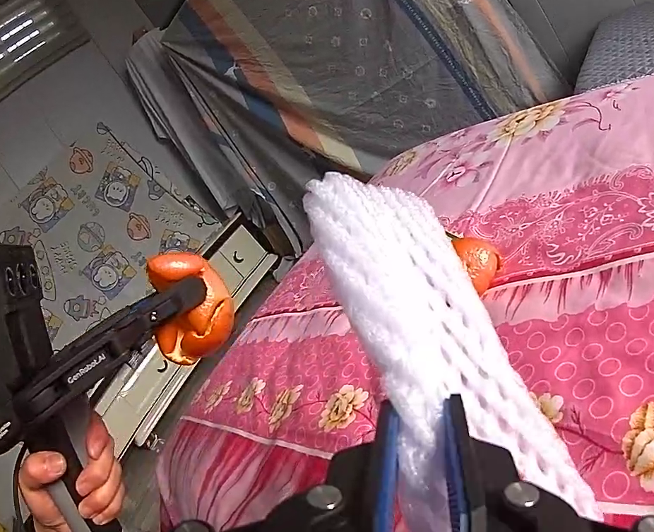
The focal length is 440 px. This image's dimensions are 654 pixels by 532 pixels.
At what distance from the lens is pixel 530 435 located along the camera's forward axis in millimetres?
105

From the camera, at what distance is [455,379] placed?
0.115m

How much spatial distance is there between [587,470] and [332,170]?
1.997 metres

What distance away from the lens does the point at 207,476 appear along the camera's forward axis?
0.420 metres

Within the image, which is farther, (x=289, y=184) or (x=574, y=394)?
(x=289, y=184)

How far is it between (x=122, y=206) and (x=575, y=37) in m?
2.567

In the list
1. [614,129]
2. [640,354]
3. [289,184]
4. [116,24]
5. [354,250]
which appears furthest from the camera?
[116,24]

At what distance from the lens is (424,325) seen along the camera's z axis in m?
0.123

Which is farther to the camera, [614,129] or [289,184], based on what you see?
[289,184]

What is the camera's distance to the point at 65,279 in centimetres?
217.7

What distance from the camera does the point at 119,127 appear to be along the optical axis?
2.511 metres

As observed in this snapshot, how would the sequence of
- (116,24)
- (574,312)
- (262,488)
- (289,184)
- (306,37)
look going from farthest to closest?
(116,24) → (289,184) → (306,37) → (262,488) → (574,312)

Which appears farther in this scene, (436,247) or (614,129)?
(614,129)

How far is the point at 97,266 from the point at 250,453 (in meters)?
2.306

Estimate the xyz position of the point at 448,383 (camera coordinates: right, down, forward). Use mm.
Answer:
(33, 32, 113)

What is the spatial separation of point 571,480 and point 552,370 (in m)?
0.158

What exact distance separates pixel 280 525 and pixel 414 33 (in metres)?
1.622

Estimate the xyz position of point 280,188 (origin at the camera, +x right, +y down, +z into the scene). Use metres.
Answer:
(-0.270, -0.428, 2.401)

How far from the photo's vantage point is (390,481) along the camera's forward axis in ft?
0.268

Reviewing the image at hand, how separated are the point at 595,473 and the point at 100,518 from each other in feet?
1.032

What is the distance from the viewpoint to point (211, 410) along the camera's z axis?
1.753 ft

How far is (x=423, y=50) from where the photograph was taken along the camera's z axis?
4.666ft

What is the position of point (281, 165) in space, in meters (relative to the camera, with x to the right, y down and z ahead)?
(-0.253, -0.530, 2.269)
